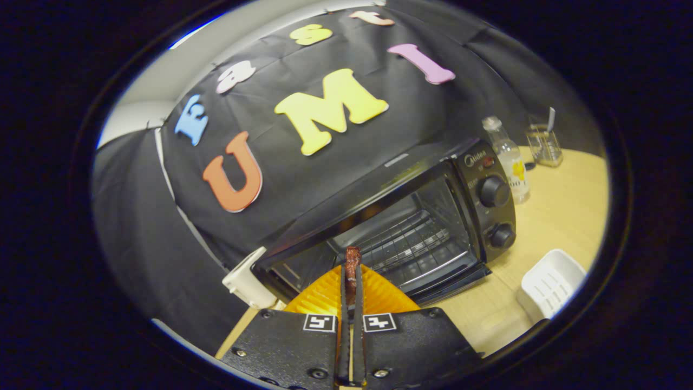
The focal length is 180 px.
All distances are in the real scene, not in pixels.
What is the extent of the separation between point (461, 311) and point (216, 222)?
0.879 m

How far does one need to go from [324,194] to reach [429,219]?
0.357m

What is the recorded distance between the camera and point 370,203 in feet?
0.566

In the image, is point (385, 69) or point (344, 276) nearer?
point (344, 276)

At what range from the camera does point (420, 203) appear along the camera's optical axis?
414mm

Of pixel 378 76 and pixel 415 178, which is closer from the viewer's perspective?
pixel 415 178

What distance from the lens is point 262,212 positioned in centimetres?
61.7

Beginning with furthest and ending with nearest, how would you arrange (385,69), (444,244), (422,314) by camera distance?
(385,69) > (444,244) > (422,314)

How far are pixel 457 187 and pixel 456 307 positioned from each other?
182mm

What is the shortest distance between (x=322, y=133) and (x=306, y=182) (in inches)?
8.03

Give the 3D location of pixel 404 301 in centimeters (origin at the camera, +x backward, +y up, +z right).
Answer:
(-8.1, -6.8, 3.3)

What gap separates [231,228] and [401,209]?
68.6 cm

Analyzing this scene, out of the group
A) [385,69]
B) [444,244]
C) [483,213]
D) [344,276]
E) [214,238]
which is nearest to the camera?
[344,276]

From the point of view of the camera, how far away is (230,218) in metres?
0.619

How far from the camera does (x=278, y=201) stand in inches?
23.84

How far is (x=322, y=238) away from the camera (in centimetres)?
19.1

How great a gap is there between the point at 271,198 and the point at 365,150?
1.293 ft

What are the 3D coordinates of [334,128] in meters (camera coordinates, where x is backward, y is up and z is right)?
(-0.559, 0.277, -0.047)

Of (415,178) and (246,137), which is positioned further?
(246,137)

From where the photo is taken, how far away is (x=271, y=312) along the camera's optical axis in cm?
6.2

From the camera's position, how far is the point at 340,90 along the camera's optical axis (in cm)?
53.0

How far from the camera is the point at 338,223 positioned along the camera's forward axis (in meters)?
0.182

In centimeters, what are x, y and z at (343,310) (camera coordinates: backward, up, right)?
(-7.7, -6.9, -0.2)
